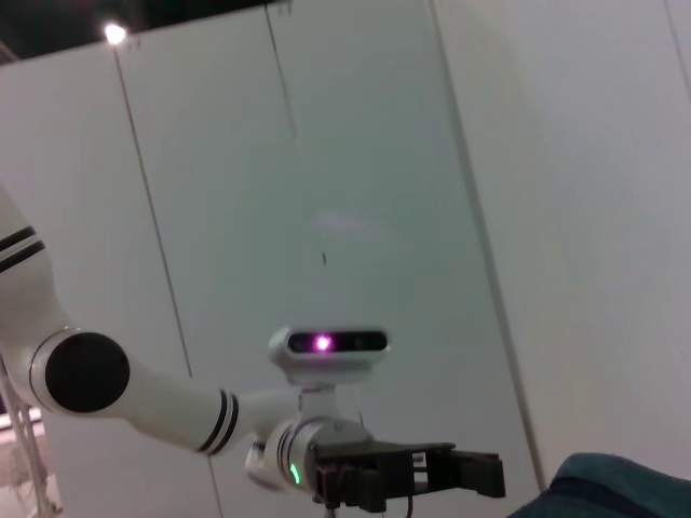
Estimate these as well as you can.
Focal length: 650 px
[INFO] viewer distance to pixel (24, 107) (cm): 166
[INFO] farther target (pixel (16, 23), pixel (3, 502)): pixel (16, 23)
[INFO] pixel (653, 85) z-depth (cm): 78
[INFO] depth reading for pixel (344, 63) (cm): 167
